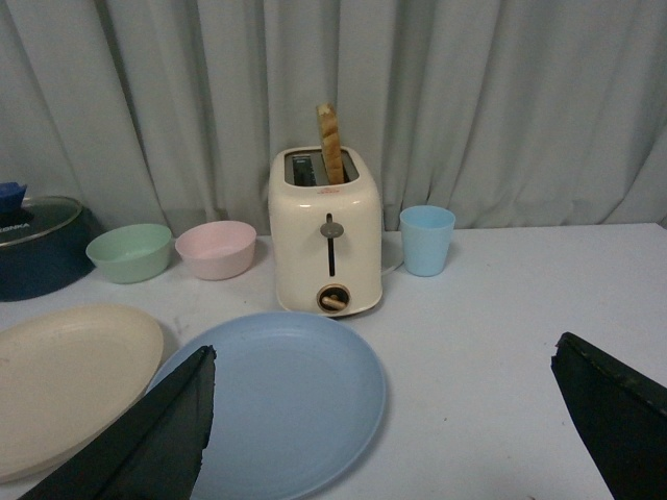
<question>Hooking the cream-beige plate at x=77, y=365 and towing it rightward across the picture would take it which way, toward the centre or away from the centre?</question>
<answer>toward the centre</answer>
<question>To put a marker next to the cream toaster on the side farthest from the blue cup, should it go on the left or right of the cream toaster in the photo?</question>
<answer>left</answer>
<question>After a left-right mirror of this image, would the part of the cream-beige plate at x=77, y=365 sit in the left or right half?</question>
<answer>right</answer>
